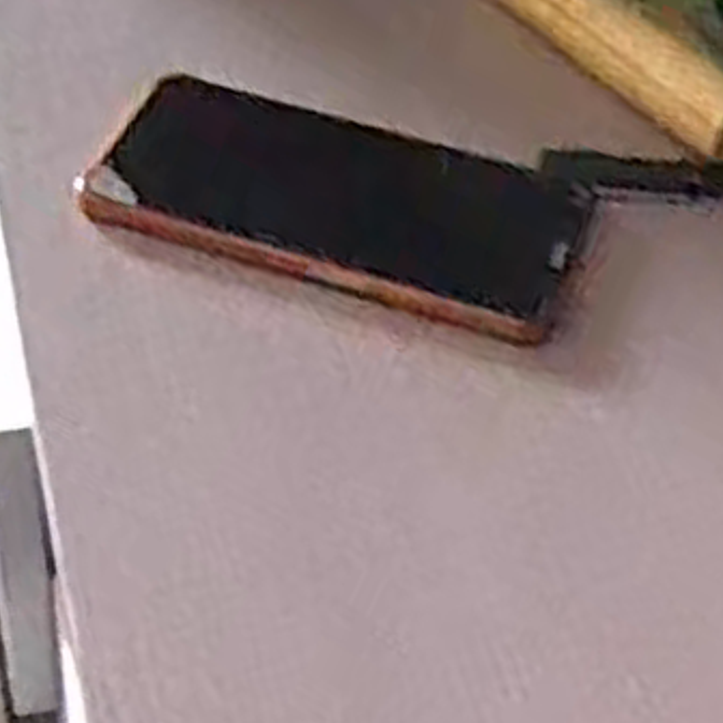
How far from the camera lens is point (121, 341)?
48.4cm

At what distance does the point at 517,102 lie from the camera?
0.67m

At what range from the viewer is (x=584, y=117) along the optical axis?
0.68 meters

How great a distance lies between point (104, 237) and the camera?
0.53m

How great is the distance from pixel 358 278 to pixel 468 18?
0.700 feet

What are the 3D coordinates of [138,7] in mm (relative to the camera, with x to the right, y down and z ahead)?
(-90, -143, 613)

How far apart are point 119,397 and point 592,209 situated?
0.574ft

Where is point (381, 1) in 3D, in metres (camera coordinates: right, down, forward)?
(0.009, -0.156, 0.658)

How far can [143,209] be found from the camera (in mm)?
530

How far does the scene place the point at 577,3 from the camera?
1.923ft

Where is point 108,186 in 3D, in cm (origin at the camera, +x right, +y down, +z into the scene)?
(-8.7, -6.1, 52.8)

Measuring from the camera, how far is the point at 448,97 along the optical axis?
2.175ft

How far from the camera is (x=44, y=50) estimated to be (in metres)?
0.58

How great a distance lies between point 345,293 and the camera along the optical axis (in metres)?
0.50

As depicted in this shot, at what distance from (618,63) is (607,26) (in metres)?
0.01
